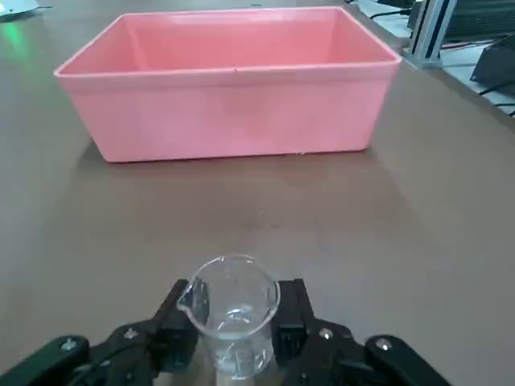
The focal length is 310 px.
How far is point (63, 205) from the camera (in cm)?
29.8
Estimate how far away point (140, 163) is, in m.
0.347
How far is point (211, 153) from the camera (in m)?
0.343
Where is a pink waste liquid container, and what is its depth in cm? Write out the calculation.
Position in the image: (282, 80)
Opposite edges: (65, 90), (395, 74)
Span in the image = sqrt((395 - 65)^2 + (90 - 74)^2) = 330 px
Physical span: about 30.3 cm
Depth = focal length * physical span / span in the image = 310 * 30.3 / 330 = 28.5 cm
